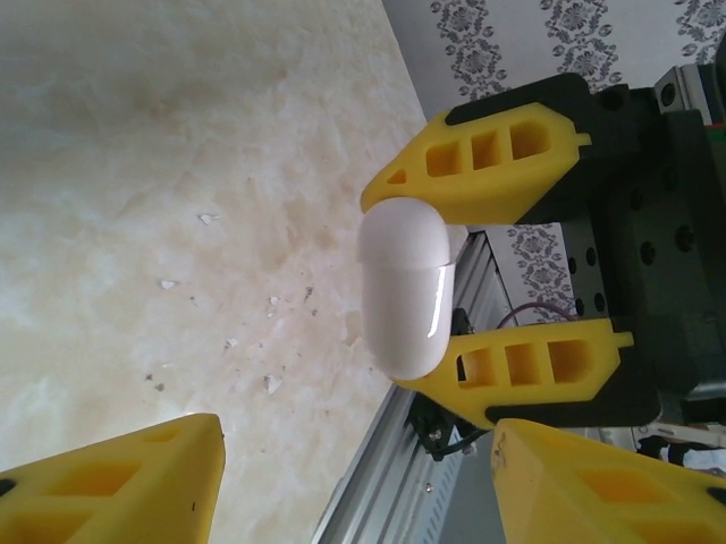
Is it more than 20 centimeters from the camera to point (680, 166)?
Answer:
nope
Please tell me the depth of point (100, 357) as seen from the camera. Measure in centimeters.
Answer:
~21.0 centimeters
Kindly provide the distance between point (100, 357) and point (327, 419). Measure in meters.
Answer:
~0.174 meters
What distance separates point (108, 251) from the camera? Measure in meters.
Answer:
~0.222 meters
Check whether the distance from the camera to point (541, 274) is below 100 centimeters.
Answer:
yep
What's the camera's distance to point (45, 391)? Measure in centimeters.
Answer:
~18.9 centimeters
